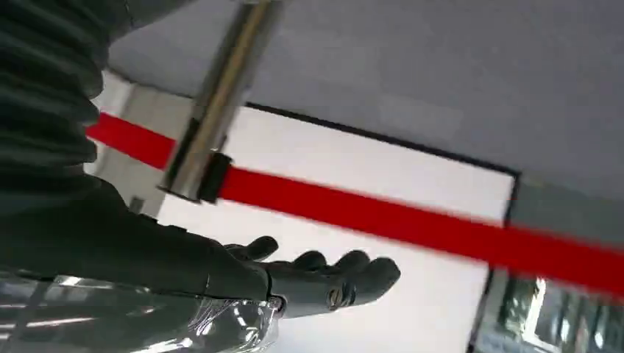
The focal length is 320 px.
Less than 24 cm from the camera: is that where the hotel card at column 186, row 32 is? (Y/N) Not in view.
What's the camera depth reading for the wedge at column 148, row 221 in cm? No wedge visible.
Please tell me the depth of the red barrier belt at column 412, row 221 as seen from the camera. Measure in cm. 33.1 cm.
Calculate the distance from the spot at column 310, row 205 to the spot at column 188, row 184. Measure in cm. 15.5 cm.
